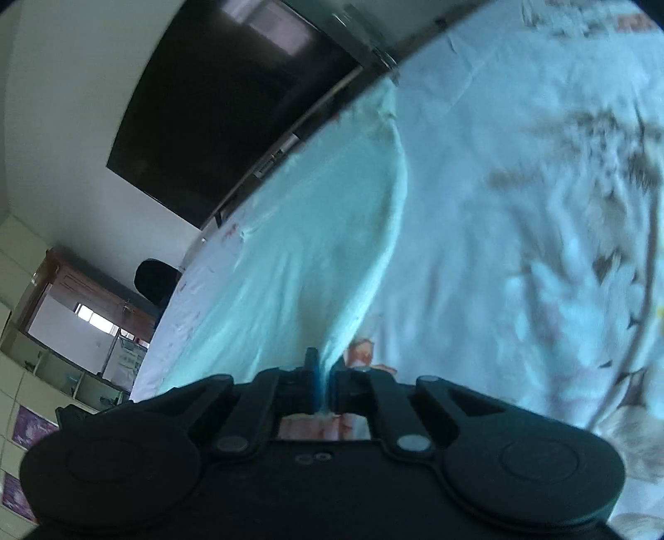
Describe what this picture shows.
A black gripper is held over a bed with a floral sheet and a pale aqua cloth on it, in a tilted view of a room with a large dark screen on the wall.
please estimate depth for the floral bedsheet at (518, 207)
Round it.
Approx. 16 cm.
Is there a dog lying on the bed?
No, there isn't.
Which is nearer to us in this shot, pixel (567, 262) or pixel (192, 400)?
Pixel (192, 400).
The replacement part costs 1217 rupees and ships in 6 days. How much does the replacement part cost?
The replacement part costs 1217 rupees.
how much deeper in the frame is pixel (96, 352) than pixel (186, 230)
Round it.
Approx. 151 cm.
